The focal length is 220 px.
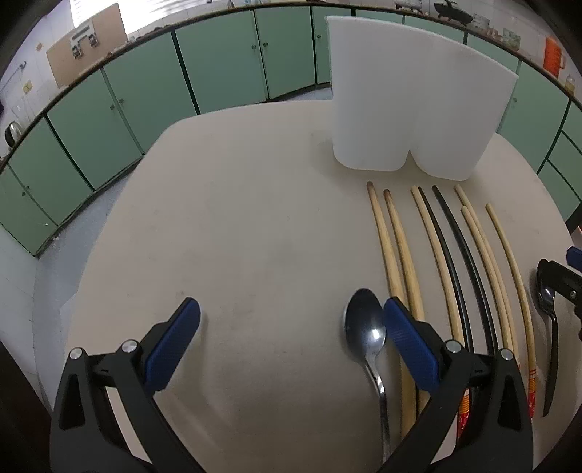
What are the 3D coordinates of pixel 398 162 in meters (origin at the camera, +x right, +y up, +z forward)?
(0.090, 0.065, 0.168)

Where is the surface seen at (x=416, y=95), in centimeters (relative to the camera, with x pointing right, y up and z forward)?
(8.2, 9.5, 10.9)

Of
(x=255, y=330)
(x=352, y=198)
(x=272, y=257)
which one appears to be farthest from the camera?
(x=352, y=198)

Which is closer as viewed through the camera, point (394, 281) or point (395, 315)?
point (395, 315)

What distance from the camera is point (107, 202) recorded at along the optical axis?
3.312ft

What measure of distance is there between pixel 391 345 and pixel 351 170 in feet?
0.458

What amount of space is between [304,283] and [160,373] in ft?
0.303

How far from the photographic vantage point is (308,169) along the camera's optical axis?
0.607ft

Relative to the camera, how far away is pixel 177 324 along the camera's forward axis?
0.087 metres

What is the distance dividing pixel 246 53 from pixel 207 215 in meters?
1.418

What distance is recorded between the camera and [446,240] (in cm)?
13.5

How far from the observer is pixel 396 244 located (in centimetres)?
13.9

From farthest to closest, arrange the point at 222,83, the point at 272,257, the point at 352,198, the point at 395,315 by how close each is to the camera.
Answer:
the point at 222,83, the point at 352,198, the point at 272,257, the point at 395,315

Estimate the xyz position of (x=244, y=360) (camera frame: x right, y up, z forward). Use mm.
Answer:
(-26, -67, 108)

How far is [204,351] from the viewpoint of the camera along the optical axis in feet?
0.366

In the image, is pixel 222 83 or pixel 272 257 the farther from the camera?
pixel 222 83

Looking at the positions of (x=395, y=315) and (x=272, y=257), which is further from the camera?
(x=272, y=257)

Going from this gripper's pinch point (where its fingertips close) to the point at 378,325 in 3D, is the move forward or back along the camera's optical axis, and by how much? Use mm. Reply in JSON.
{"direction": "back", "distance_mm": 28}

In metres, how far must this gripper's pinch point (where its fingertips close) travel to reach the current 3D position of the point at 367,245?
0.059

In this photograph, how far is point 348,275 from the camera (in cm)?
13.0

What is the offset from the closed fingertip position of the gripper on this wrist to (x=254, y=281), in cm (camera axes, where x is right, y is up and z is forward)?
(-2.3, 0.9, 0.4)

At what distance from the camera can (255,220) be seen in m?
0.160

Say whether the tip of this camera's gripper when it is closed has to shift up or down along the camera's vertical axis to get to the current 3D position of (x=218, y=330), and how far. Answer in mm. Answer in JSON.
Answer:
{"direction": "down", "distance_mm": 19}

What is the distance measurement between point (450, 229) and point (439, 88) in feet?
0.342

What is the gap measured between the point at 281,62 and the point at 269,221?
1562 mm

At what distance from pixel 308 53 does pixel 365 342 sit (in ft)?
5.885

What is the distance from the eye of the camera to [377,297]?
0.364ft
